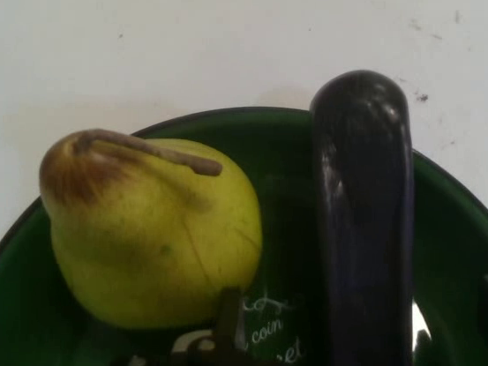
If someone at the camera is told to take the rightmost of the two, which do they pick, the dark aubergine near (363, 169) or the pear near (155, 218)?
The dark aubergine
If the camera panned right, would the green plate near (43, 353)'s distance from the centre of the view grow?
Yes
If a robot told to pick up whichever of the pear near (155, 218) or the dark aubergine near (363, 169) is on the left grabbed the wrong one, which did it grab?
The dark aubergine
